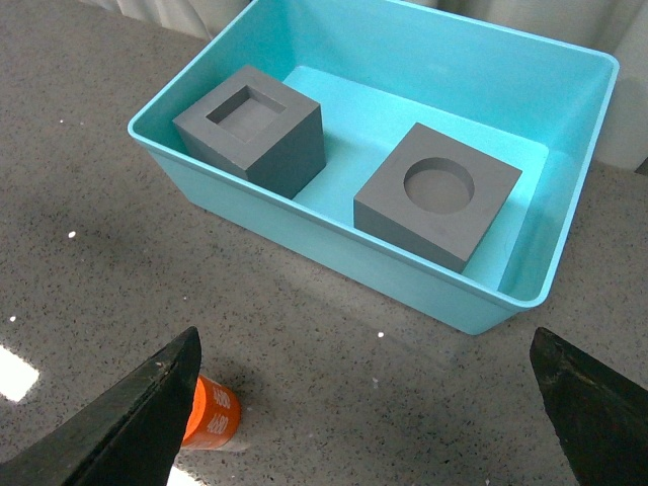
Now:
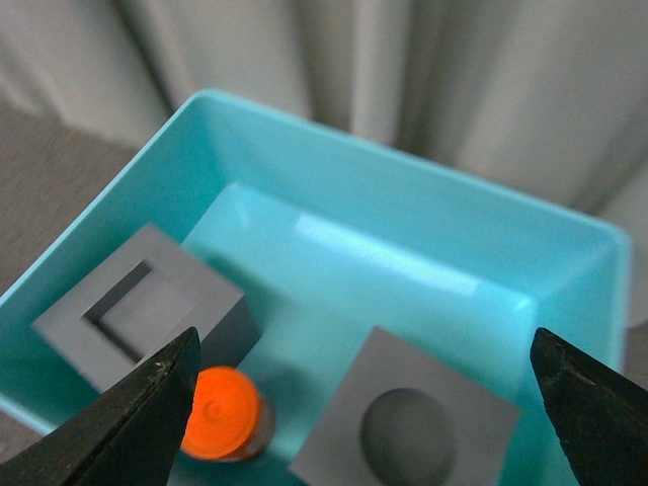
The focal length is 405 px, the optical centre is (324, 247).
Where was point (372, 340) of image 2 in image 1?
[413, 131]
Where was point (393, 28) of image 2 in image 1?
out of view
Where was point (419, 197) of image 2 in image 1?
[454, 52]
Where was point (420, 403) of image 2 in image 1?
[447, 172]
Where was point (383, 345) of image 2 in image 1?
[421, 134]
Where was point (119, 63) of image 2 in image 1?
out of view
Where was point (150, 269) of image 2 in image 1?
[249, 96]
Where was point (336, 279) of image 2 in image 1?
[384, 130]
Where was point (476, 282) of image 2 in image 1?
[498, 133]
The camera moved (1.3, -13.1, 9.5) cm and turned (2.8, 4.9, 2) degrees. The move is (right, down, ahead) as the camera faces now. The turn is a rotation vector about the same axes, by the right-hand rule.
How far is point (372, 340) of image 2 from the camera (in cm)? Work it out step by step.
In image 1: (413, 131)
Lens distortion: small
With the camera's turn undone = (413, 131) rotated by (-2.8, -4.9, -2) degrees = (373, 151)
Disparity in y = 151 - 340 = -189 px
Pixels from centre = 151 - 247 = -96 px
Depth = (focal length * move down - pixels from centre * move ahead) / disparity = (405 * (-13.1) - (-96) * 9.5) / (-189) = (-5305.5 - (-912)) / (-189) = -4393.5 / (-189) = 23.2 cm
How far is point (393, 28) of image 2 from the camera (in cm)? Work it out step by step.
In image 1: out of view, so can't triangulate
Depth by eye ≈ 21.7 cm
